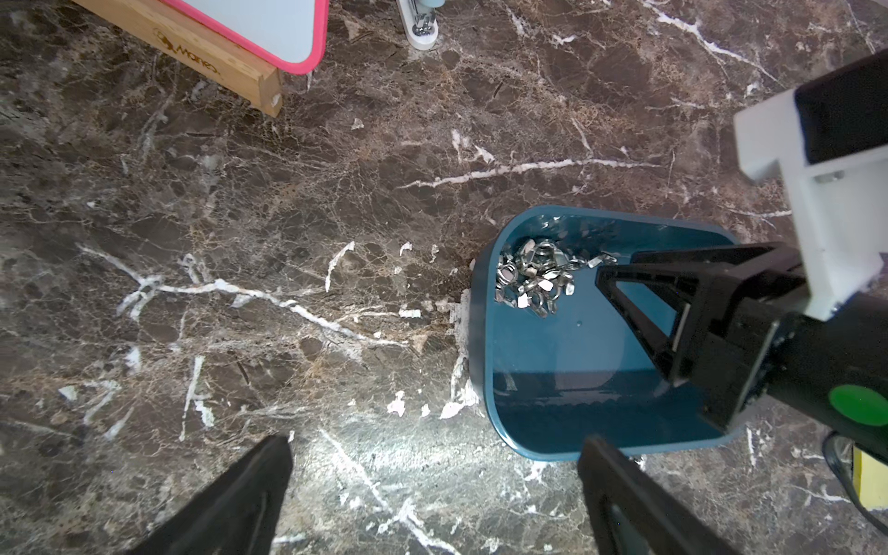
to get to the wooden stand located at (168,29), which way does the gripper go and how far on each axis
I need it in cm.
left by 14.7 cm, up by 12.5 cm, forward by 14.9 cm
